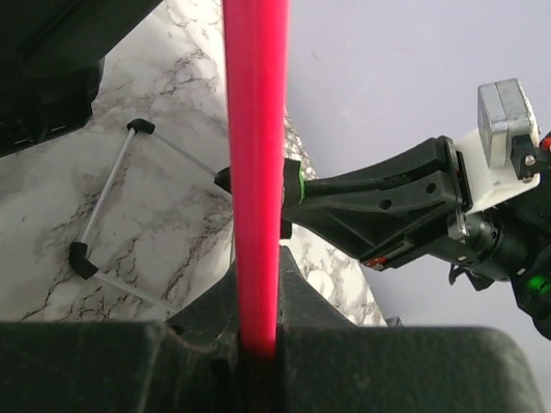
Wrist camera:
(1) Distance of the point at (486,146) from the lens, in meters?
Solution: 0.255 meters
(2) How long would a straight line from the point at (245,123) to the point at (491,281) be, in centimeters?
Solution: 35.7 centimeters
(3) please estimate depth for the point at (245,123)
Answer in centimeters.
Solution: 4.5 centimeters
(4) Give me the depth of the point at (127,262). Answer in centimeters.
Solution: 30.8 centimeters
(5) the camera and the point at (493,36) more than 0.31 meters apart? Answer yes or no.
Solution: Yes
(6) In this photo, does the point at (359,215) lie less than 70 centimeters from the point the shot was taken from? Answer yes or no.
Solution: Yes
